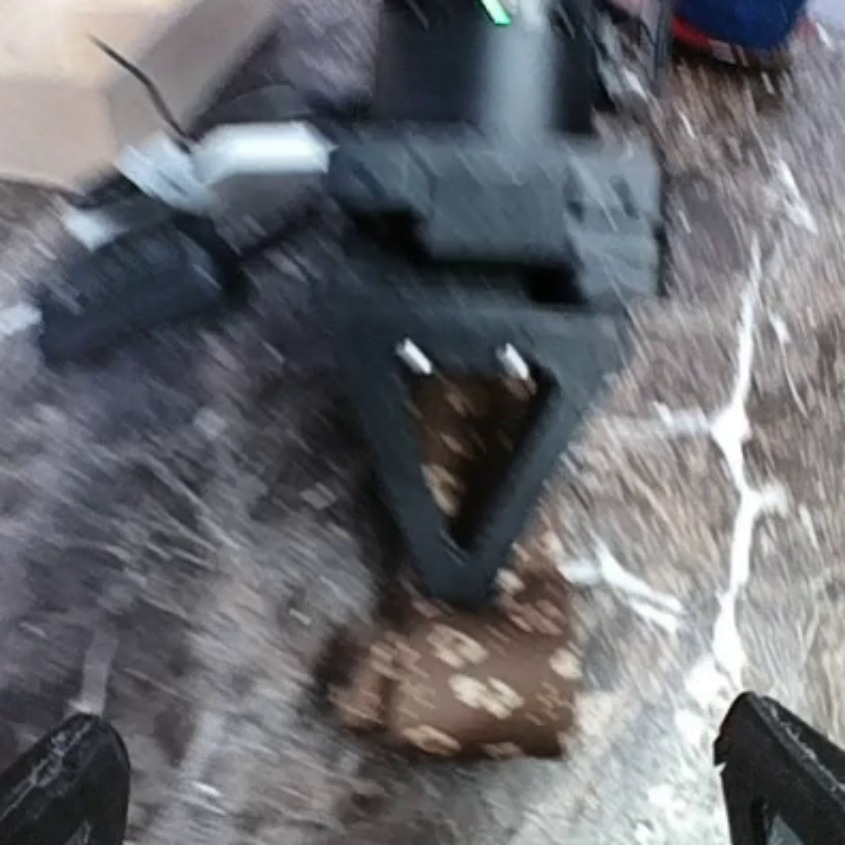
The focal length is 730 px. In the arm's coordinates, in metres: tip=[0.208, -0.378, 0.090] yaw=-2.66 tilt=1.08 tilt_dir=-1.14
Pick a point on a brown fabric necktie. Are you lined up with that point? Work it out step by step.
Brown fabric necktie: pixel (453, 681)
Spot straight below the gripper: (394, 798)
Gap right in the picture: about 0.011 m
Gap up in the picture: about 0.024 m
Picture right, in the arm's axes = (cos(yaw), sin(yaw)) = (cos(-2.66), sin(-2.66)) = (-0.886, -0.463)
Picture up, in the arm's axes = (-sin(yaw), cos(yaw)) = (0.463, -0.886)
Move = gap right * picture right + gap up * picture up = 0.011 * (-0.886, -0.463) + 0.024 * (0.463, -0.886) = (0.001, -0.026) m
Target = tip + move = (0.208, -0.378) + (0.001, -0.026) = (0.209, -0.404) m
Length of the move = sqrt(0.001^2 + (-0.026)^2) = 0.026 m
Lined up (within 0.02 m)? 0.026 >= 0.02, so no
